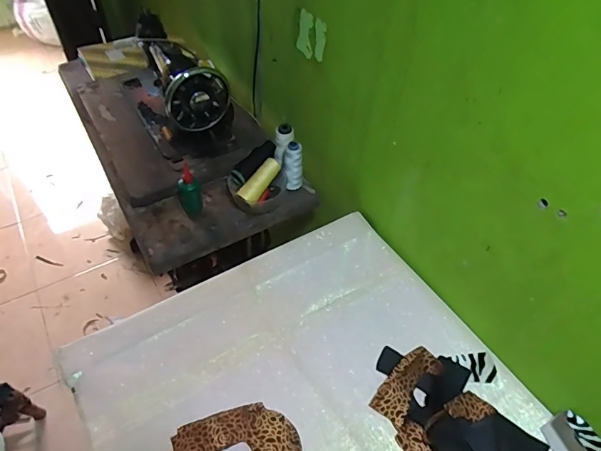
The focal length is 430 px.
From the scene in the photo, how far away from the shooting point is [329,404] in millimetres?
658

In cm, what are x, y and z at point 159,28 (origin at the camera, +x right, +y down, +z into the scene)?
(-34.5, -48.0, 103.2)

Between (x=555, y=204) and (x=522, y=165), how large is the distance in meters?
0.06

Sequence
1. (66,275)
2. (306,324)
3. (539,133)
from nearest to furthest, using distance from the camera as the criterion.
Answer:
(539,133), (306,324), (66,275)

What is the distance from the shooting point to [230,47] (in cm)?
116.5

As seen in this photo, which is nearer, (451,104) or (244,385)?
(451,104)

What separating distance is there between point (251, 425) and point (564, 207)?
1.633 feet

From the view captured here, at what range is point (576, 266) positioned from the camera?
540 mm

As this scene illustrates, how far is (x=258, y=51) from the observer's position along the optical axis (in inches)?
39.06

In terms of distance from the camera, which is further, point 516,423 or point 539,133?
point 516,423

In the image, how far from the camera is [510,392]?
68.1 centimetres

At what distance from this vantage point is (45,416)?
1.30 metres

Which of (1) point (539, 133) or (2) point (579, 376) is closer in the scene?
(1) point (539, 133)

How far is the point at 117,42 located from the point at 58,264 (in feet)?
3.31

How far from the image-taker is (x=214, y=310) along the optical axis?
2.475 ft

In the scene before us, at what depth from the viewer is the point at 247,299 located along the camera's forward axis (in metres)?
0.77

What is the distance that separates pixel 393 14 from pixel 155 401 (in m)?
0.68

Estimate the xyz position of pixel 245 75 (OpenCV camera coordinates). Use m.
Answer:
(-0.156, -0.421, 1.206)

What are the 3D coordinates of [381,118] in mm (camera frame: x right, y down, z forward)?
(137, -184, 744)

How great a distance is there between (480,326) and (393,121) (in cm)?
37.1

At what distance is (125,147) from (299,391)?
68.5cm

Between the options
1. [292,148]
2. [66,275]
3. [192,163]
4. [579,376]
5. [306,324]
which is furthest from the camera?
[66,275]

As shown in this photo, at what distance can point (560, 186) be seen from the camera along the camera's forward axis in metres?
0.51
